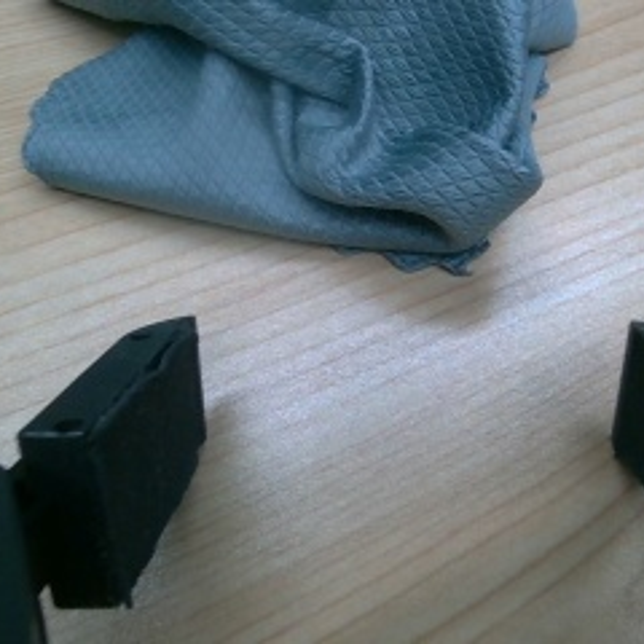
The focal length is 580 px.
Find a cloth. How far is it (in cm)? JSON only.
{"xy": [323, 122], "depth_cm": 12.6}
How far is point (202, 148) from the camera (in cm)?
11.7
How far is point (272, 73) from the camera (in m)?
0.122
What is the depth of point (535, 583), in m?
0.092
